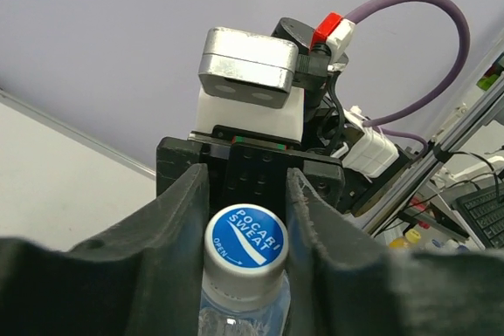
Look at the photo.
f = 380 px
Prompt: Check the distance from my fingertips to the bottle at (244, 305).
Response: 1.9 inches

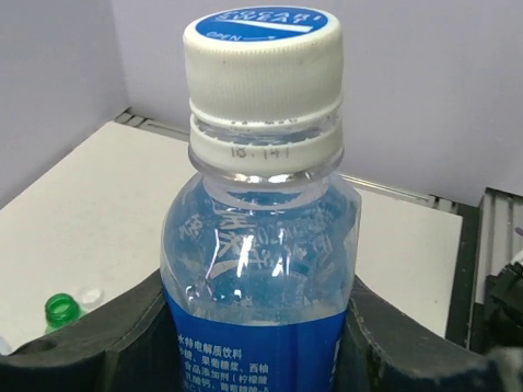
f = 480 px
Prompt: Check the distance from my fingertips to the blue label at (269, 23).
Response: 3.2 inches

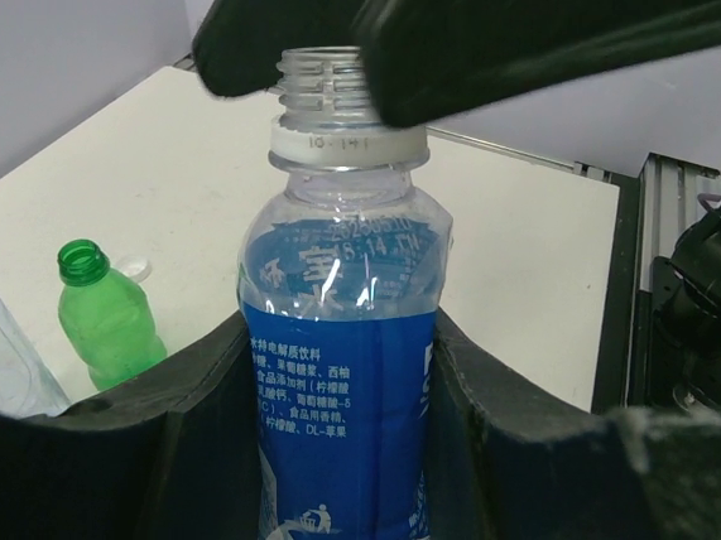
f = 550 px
Prompt: Check the distance from my fingertips to the blue bottle at (345, 246).
Response: 2.1 inches

